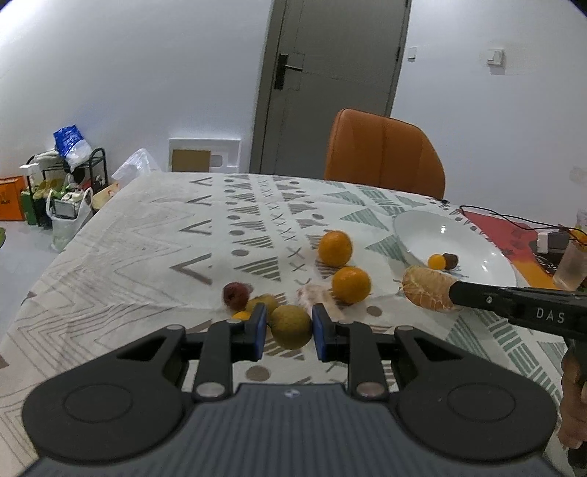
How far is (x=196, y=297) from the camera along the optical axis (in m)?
0.24

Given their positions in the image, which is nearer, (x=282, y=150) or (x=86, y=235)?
(x=86, y=235)

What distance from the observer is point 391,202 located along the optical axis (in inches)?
20.37

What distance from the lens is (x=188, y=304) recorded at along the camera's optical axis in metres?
0.23

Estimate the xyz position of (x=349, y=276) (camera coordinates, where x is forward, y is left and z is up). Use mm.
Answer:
(254, -55, -29)

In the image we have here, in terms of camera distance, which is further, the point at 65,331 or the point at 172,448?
the point at 65,331

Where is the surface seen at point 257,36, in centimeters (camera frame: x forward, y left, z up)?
(123.6, 19.6, 121.3)

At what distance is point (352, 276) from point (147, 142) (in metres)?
1.68

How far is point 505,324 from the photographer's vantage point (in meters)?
0.26

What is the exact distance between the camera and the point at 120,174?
1314 mm

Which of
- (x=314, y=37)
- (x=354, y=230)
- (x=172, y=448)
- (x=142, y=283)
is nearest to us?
(x=172, y=448)

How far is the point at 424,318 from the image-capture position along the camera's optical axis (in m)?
0.26

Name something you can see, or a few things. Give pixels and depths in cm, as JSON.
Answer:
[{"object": "greenish fruit", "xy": [292, 327], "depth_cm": 12.9}]

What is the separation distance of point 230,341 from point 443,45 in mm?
1680

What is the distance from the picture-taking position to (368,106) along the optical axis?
157.3 cm

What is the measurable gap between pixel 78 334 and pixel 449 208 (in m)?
0.67

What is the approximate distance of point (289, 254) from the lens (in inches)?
12.04

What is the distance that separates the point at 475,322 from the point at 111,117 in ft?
6.32
